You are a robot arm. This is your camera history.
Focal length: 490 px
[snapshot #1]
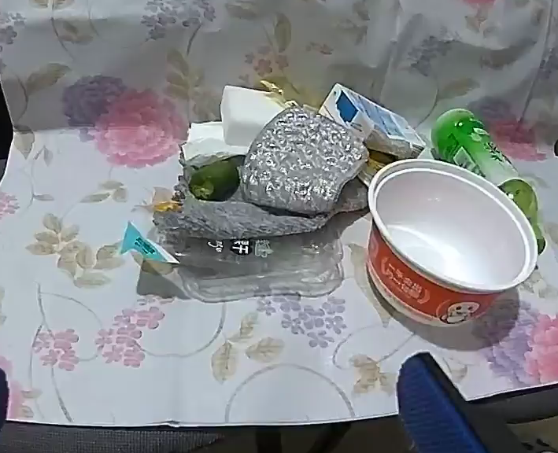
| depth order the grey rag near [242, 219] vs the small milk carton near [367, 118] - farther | small milk carton |
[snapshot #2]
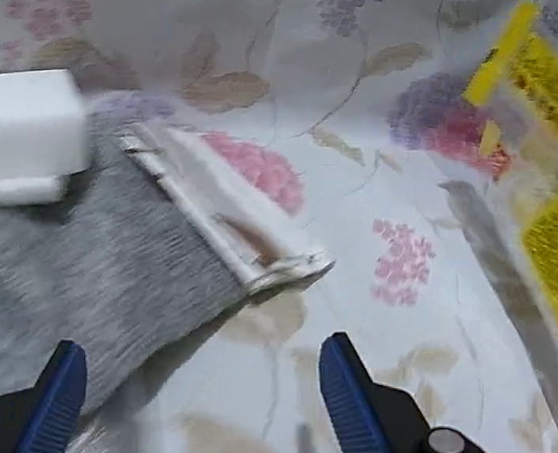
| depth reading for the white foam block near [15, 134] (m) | 0.188 |
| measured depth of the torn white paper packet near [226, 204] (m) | 0.243 |
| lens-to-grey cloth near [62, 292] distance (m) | 0.164 |
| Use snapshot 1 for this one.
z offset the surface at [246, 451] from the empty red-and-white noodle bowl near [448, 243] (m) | 0.304 |
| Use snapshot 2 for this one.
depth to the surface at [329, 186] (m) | 0.323 |
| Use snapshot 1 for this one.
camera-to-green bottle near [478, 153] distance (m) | 0.481 |
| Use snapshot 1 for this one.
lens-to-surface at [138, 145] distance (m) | 0.539 |
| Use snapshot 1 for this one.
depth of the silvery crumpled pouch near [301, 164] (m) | 0.427 |
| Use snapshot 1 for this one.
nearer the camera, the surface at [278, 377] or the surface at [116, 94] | surface at [278, 377] |
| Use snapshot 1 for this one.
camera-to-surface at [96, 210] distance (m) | 0.460 |
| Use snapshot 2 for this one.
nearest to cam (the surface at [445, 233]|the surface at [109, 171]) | surface at [109, 171] |
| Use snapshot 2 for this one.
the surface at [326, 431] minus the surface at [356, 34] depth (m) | -0.134 |
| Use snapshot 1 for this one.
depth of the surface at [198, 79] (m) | 0.515 |
